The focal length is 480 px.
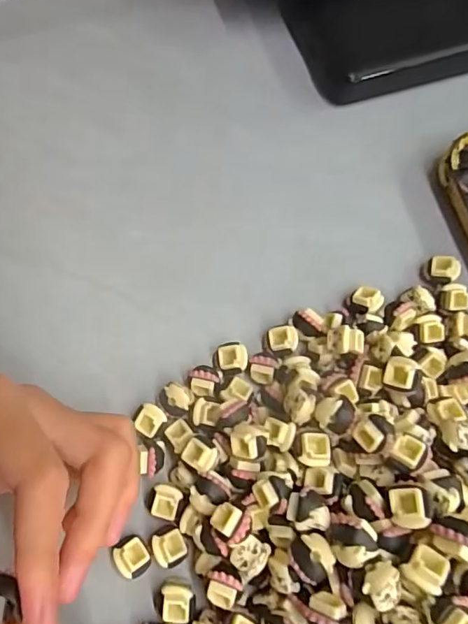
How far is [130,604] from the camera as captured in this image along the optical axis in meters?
0.208

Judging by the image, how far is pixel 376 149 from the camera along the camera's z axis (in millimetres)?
308

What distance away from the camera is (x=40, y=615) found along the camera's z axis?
130 mm

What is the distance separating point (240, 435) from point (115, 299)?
0.328 feet

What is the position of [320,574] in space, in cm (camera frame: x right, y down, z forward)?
(2.9, 9.8, 18.7)

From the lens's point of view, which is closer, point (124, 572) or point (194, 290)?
point (124, 572)

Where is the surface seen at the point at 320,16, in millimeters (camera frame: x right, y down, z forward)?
(49, -183, 308)

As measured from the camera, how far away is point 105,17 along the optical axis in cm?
31.7

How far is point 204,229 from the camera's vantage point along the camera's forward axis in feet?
0.906

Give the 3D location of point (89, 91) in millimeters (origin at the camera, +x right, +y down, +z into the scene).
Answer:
(-95, -141, 293)

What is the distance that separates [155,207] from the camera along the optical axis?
0.276 meters

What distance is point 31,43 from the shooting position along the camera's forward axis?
0.300 meters

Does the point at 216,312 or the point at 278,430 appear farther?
the point at 216,312

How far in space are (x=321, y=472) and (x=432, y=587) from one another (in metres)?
0.053

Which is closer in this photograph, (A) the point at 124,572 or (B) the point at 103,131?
(A) the point at 124,572

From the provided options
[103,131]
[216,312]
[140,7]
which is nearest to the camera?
[216,312]

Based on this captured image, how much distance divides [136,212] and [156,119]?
0.216ft

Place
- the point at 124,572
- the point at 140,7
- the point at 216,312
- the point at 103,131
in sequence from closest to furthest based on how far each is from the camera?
the point at 124,572, the point at 216,312, the point at 103,131, the point at 140,7

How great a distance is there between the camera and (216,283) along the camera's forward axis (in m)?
0.264

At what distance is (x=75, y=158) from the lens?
277 mm

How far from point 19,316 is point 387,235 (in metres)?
0.212

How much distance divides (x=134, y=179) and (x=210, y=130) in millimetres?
57

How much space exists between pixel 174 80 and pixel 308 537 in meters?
0.267
